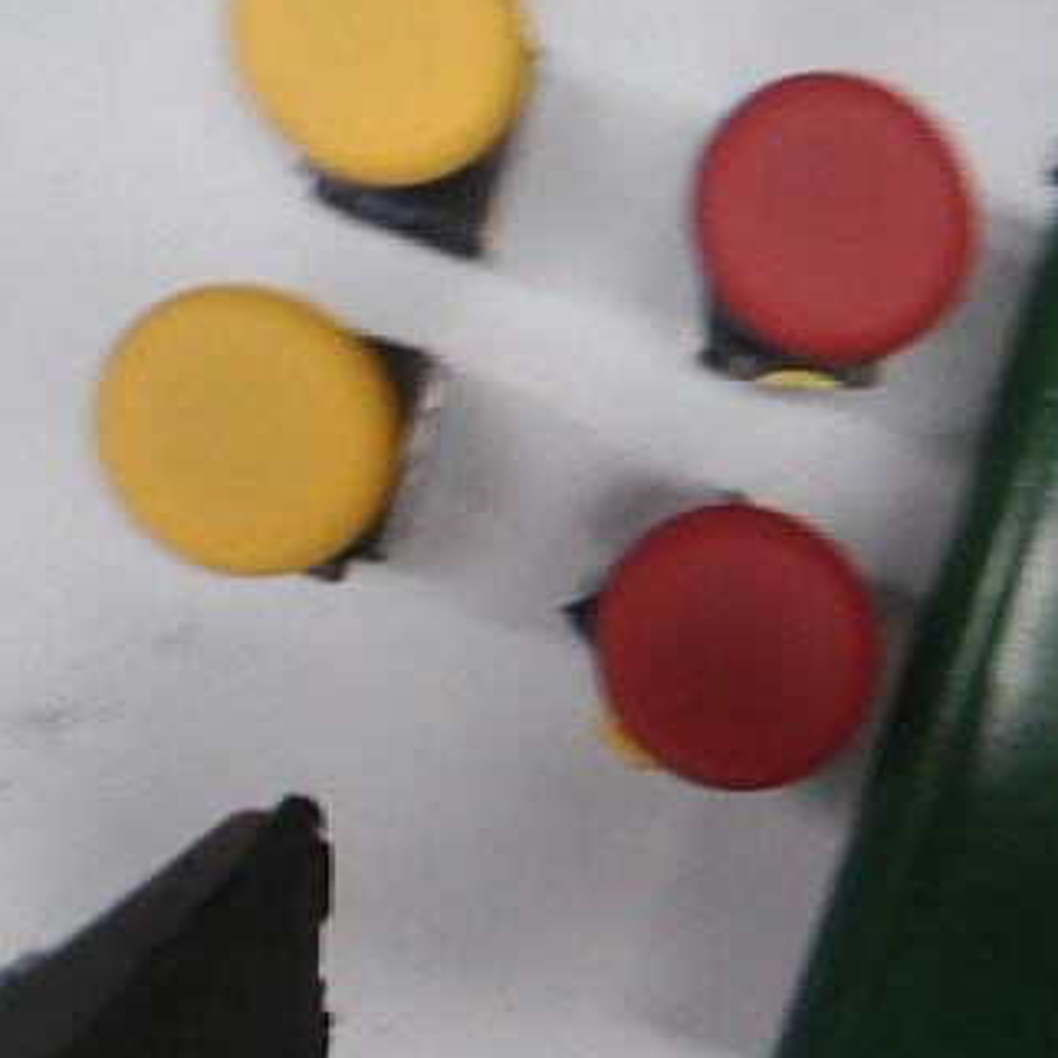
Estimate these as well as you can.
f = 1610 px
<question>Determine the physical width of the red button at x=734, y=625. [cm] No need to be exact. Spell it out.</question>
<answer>four centimetres</answer>
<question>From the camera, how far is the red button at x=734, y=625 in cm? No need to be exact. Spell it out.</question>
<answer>twenty-one centimetres</answer>
